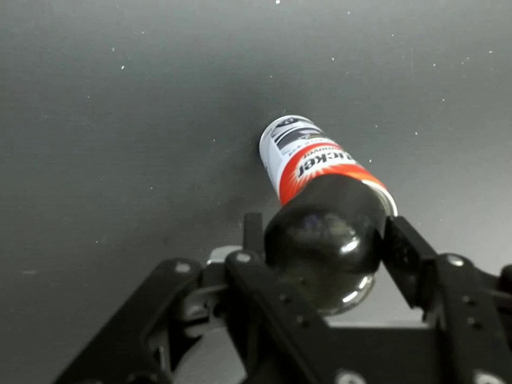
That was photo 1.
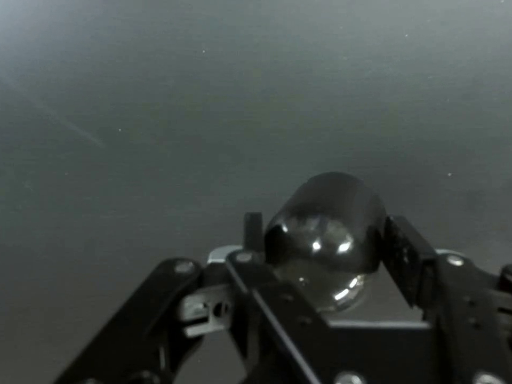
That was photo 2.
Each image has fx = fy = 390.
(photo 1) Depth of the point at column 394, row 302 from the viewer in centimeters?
About 41.7 centimetres
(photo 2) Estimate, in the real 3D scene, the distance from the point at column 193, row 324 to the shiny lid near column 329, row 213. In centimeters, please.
About 7.9 centimetres
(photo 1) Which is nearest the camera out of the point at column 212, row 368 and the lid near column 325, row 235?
The lid near column 325, row 235
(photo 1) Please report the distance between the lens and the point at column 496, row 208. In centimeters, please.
About 39.0 centimetres
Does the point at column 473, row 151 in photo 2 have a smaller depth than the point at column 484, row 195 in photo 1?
Yes
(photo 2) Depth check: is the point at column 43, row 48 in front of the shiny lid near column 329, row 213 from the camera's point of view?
No
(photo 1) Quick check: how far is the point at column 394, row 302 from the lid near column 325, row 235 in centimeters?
About 30.5 centimetres
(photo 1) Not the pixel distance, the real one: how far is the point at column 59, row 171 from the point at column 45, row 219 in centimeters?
About 4.5 centimetres
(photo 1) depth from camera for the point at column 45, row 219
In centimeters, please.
About 32.1 centimetres
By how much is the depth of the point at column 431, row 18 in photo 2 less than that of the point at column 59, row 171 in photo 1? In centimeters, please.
9.8 centimetres
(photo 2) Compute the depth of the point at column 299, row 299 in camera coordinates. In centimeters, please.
About 9.6 centimetres
